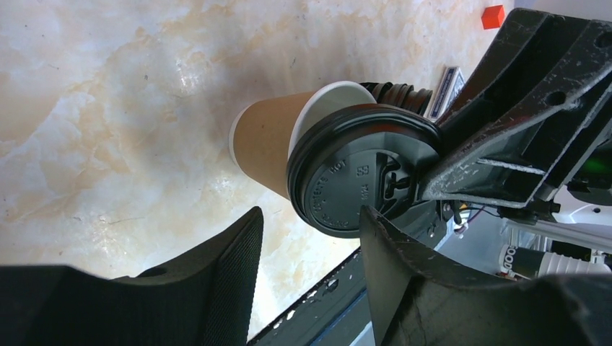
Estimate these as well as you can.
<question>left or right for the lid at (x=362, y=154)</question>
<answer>Right.</answer>
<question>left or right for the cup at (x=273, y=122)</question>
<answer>Left.</answer>
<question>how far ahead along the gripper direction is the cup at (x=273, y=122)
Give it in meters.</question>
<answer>0.065 m.</answer>
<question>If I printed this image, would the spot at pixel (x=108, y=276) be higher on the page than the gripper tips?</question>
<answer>No.</answer>
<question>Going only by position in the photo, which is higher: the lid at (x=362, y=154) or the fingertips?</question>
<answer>The lid at (x=362, y=154).</answer>
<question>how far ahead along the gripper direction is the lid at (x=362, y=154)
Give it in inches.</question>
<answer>1.1 in.</answer>
